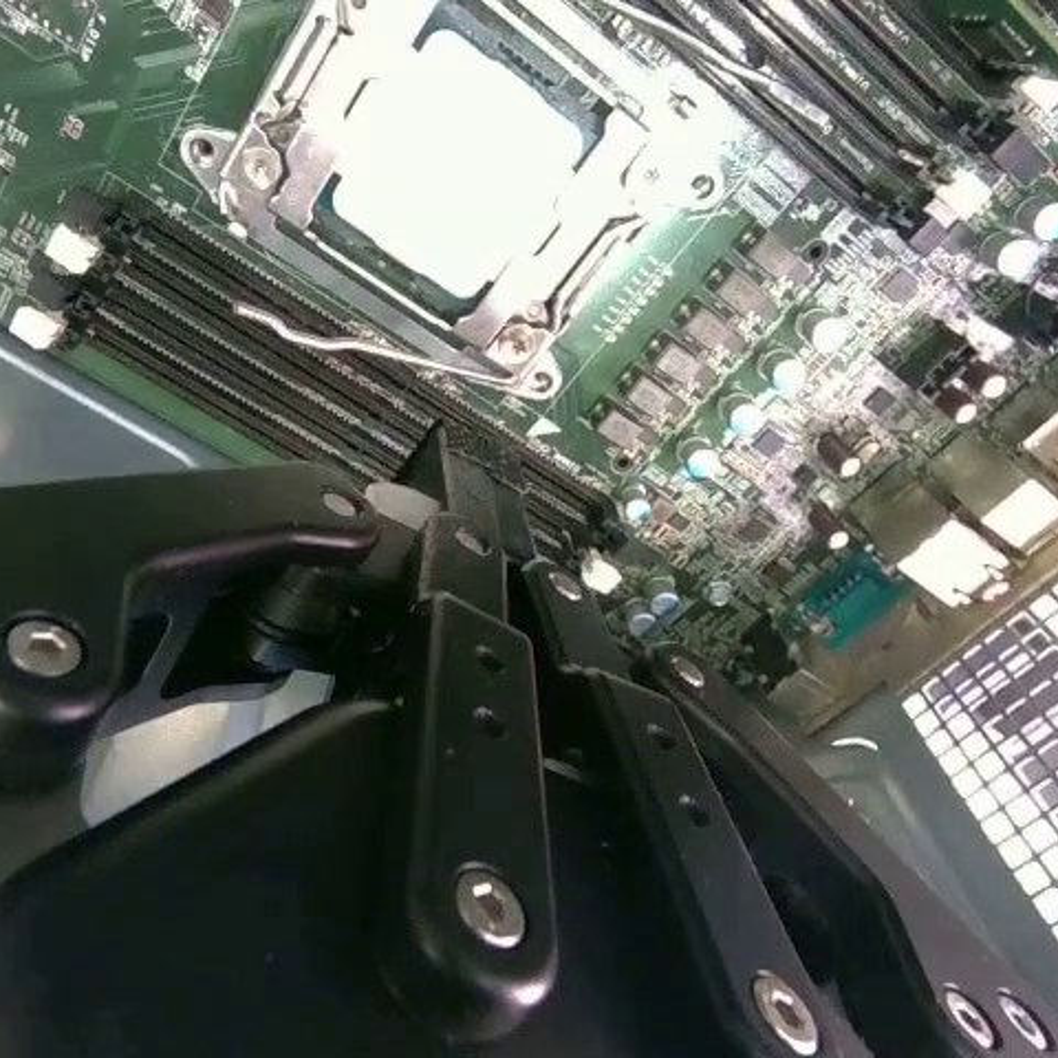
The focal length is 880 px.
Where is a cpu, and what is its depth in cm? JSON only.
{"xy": [450, 144], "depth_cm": 18.2}
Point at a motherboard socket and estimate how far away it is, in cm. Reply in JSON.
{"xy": [278, 166], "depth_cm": 18.7}
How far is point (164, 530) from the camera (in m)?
0.094
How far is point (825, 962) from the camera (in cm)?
9.1
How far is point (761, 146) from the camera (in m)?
0.189
